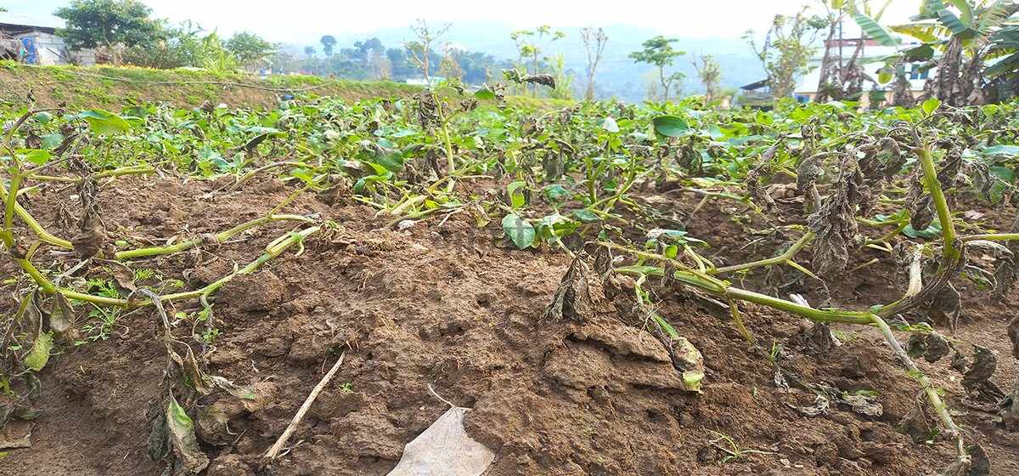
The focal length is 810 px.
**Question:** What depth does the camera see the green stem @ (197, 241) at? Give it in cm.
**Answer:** ~85.7 centimeters

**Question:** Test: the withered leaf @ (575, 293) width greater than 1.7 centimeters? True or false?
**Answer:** true

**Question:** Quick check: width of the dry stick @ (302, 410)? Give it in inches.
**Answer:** ~0.3 inches

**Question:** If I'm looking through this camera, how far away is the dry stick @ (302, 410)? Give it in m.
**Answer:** ~0.758 meters

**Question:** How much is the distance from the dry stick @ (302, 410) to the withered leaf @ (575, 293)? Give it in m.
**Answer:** ~0.278 meters

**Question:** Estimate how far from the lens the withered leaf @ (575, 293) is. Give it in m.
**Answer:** ~0.773 meters

